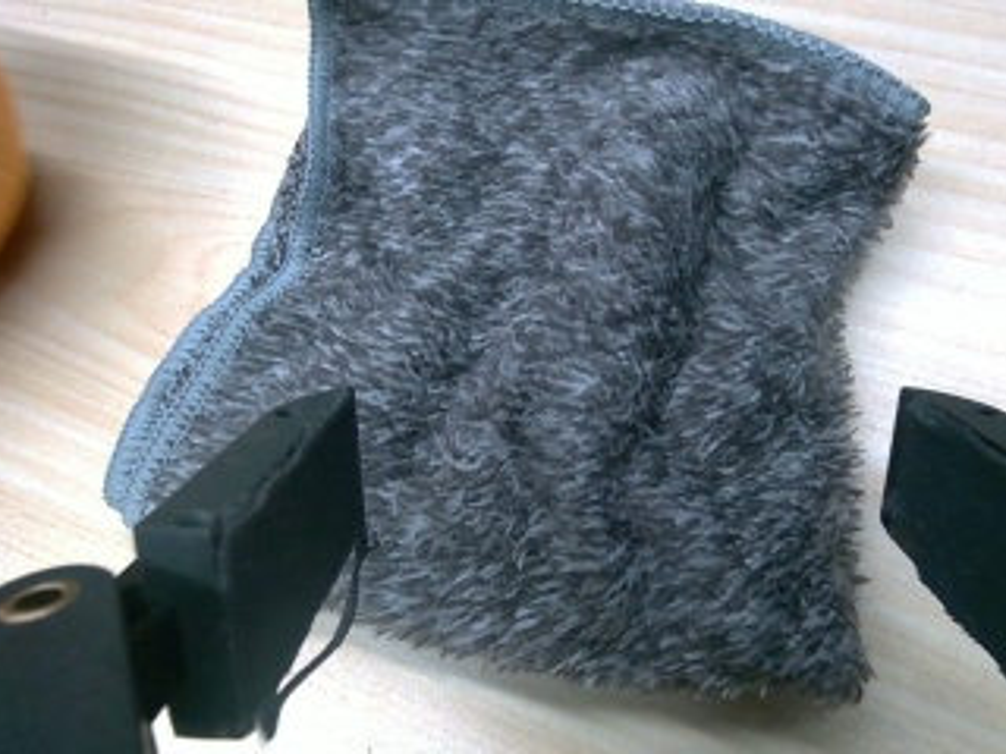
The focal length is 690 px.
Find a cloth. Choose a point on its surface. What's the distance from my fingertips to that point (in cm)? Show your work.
Where the fingertips would meet: pixel (618, 416), depth ≈ 11.2 cm
Cloth: pixel (561, 362), depth ≈ 12.6 cm
Ahead = object depth - fingertip depth = 12.6 - 11.2 = 1.4 cm
Right of the fingertips ≈ -0.9 cm
Down from the fingertips ≈ -0.9 cm
Total distance = sqrt(ahead^2 + right^2 + down^2) = sqrt(1.4^2 + (-0.9)^2 + (-0.9)^2) = 1.9 cm
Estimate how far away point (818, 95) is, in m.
0.136
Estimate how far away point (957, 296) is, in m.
0.151
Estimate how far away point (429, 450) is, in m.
0.133
